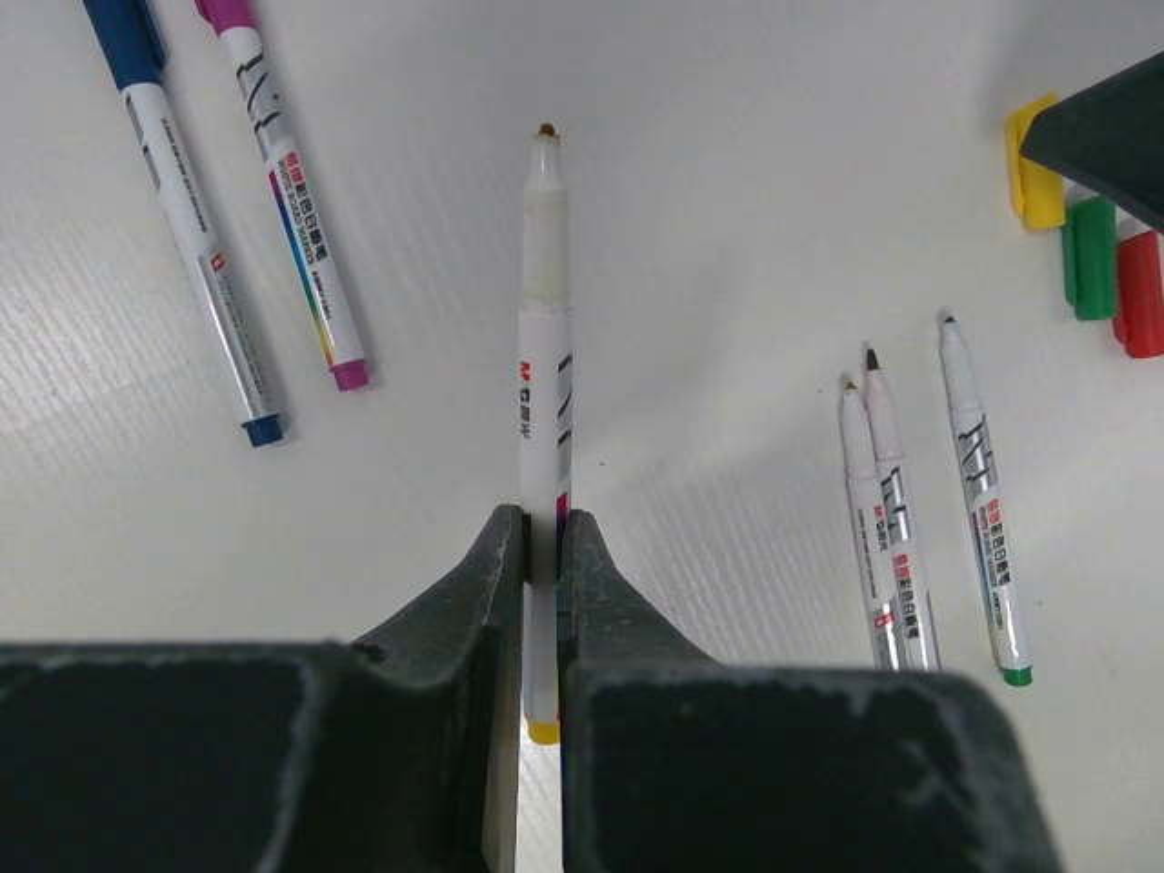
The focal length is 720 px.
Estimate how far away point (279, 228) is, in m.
0.199
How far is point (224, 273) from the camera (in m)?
0.194
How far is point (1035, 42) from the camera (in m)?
0.229
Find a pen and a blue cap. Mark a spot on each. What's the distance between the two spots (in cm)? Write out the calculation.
Pen: pixel (179, 191), depth ≈ 18.9 cm
Blue cap: pixel (135, 62), depth ≈ 18.3 cm
Difference across the image ≈ 3.3 cm
Depth difference = 18.9 − 18.3 = 0.6 cm
Total distance = √(difference across the image² + depth difference²) = √(3.3² + 0.6²) = 3.4 cm
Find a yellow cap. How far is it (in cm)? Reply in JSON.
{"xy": [1037, 190], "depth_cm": 22.8}
